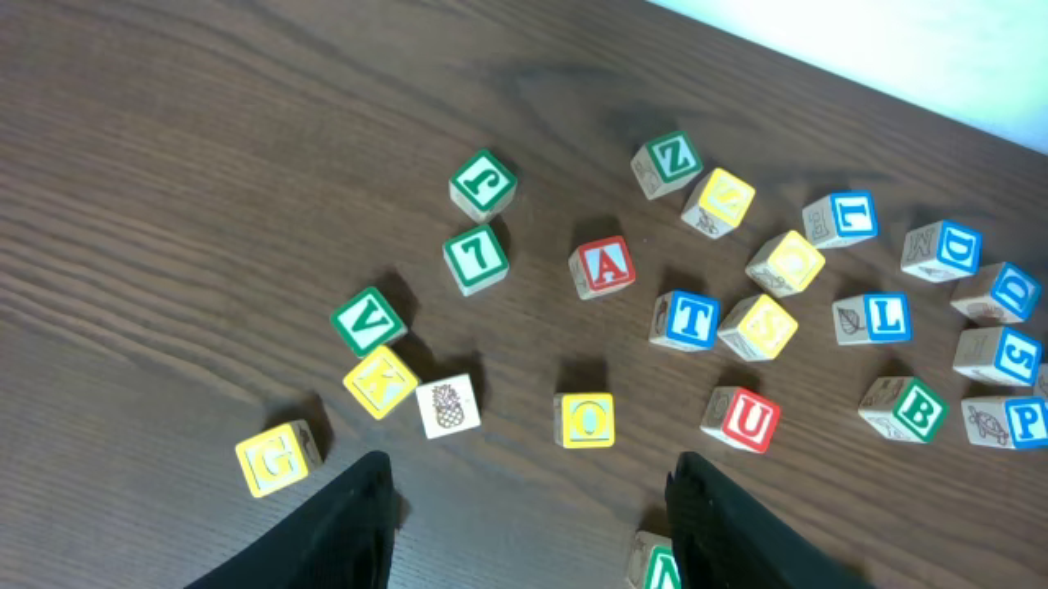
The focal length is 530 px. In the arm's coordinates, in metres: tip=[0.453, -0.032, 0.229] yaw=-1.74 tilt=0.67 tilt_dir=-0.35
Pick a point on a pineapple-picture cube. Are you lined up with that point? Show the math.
Pineapple-picture cube: at (449, 409)
Going straight down, the gripper lands at: (471, 427)
Offset right in the image ≈ -0.013 m
Offset up in the image ≈ 0.009 m
Image right, in the arm's axes = (cos(yaw), sin(yaw)) = (cos(-1.74), sin(-1.74)) = (-0.168, -0.986)
Image up, in the arm's axes = (-sin(yaw), cos(yaw)) = (0.986, -0.168)
Move = offset right · image right + offset up · image up = -0.013 · (-0.168, -0.986) + 0.009 · (0.986, -0.168) = (0.011, 0.011) m
Goal = tip + move = (0.453, -0.032) + (0.011, 0.011) = (0.464, -0.021) m
Distance to move = √(0.011² + 0.011²) = 0.016 m
Lined up (within 0.02 m)? 0.016 < 0.02, so yes
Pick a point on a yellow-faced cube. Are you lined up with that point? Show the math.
Yellow-faced cube: at (380, 383)
Going straight down, the gripper lands at: (471, 427)
Offset right in the image ≈ -0.051 m
Offset up in the image ≈ 0.023 m
Image right, in the arm's axes = (cos(yaw), sin(yaw)) = (cos(-1.74), sin(-1.74)) = (-0.168, -0.986)
Image up, in the arm's axes = (-sin(yaw), cos(yaw)) = (0.986, -0.168)
Move = offset right · image right + offset up · image up = -0.051 · (-0.168, -0.986) + 0.023 · (0.986, -0.168) = (0.031, 0.046) m
Goal = tip + move = (0.453, -0.032) + (0.031, 0.046) = (0.484, 0.014) m
Distance to move = √(0.031² + 0.046²) = 0.055 m
Lined up (within 0.02 m)? 0.055 ≥ 0.02, so no
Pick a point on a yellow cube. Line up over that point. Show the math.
Yellow cube: at (722, 195)
Going straight down, the gripper lands at: (471, 427)
Offset right in the image ≈ 0.152 m
Offset up in the image ≈ 0.143 m
Image right, in the arm's axes = (cos(yaw), sin(yaw)) = (cos(-1.74), sin(-1.74)) = (-0.168, -0.986)
Image up, in the arm's axes = (-sin(yaw), cos(yaw)) = (0.986, -0.168)
Move = offset right · image right + offset up · image up = 0.152 · (-0.168, -0.986) + 0.143 · (0.986, -0.168) = (0.115, -0.174) m
Goal = tip + move = (0.453, -0.032) + (0.115, -0.174) = (0.568, -0.206) m
Distance to move = √(0.115² + (-0.174)²) = 0.209 m
Lined up before moving (within 0.02 m)? 0.209 ≥ 0.02, so no
